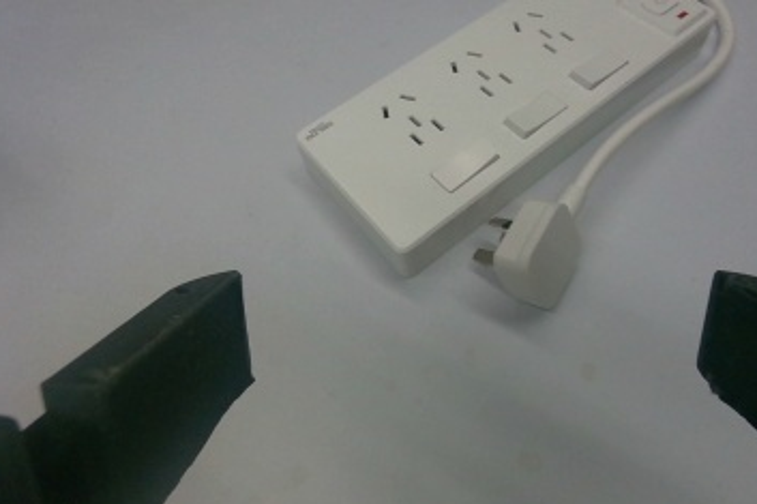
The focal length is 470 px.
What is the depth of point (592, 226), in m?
0.215
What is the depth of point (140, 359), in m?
0.063
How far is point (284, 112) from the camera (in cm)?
26.0
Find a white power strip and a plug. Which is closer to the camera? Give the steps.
White power strip: pixel (423, 155), depth ≈ 20.7 cm
Plug: pixel (530, 262), depth ≈ 17.1 cm
Depths: 17.1 < 20.7
Closer: plug
